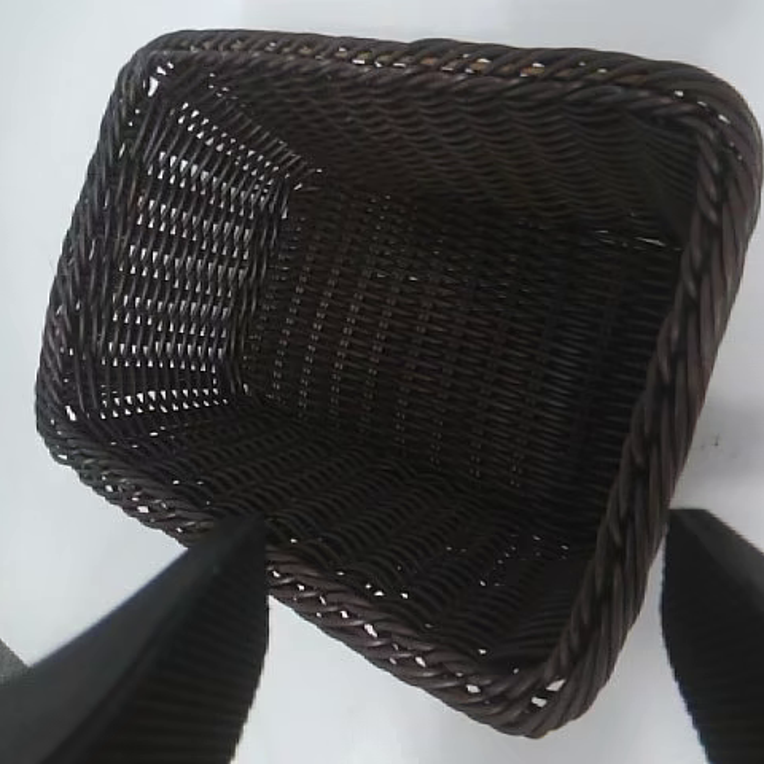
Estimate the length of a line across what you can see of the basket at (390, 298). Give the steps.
Actual span ~ 18.6 cm
Edge pixels: (297, 609), (466, 45)
Apparent span = sqrt((466 - 297)**2 + (609 - 45)**2) = 589 px
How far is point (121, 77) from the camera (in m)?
0.38
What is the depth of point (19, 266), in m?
0.57
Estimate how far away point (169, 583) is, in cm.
9.7
